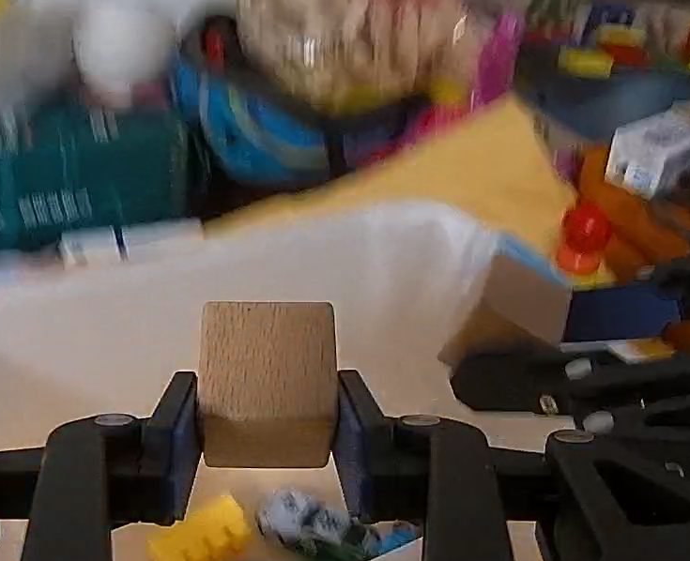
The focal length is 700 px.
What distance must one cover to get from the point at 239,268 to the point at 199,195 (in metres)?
0.285

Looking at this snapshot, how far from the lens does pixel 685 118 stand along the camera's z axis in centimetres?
54.8

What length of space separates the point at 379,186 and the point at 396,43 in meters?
0.135

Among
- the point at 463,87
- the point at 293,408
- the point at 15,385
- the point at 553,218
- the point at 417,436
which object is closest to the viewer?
the point at 417,436

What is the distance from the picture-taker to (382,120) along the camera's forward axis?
601mm

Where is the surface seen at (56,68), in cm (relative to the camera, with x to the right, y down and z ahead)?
(-25.2, -18.6, 56.0)

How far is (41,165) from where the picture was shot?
0.505 m

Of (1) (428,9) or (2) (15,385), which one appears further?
(1) (428,9)

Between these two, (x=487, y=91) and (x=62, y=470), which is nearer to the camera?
(x=62, y=470)

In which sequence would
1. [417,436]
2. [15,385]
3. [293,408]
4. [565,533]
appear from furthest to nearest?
[15,385] → [293,408] → [417,436] → [565,533]

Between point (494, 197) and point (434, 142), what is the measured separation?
0.067m

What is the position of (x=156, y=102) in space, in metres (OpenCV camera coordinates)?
(-0.163, -0.155, 0.581)

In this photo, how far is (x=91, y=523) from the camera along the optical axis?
0.073 metres

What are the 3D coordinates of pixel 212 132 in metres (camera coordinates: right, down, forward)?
(-0.113, -0.126, 0.584)

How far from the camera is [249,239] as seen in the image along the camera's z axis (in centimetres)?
32.3

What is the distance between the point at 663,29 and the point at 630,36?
4.7 centimetres

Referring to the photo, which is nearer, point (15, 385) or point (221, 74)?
point (15, 385)

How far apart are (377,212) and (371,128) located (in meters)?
0.265

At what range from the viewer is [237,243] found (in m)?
0.321

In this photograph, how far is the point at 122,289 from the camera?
29.4 centimetres

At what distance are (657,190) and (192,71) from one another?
15.34 inches

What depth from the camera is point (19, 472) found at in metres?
0.090

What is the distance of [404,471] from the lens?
106mm
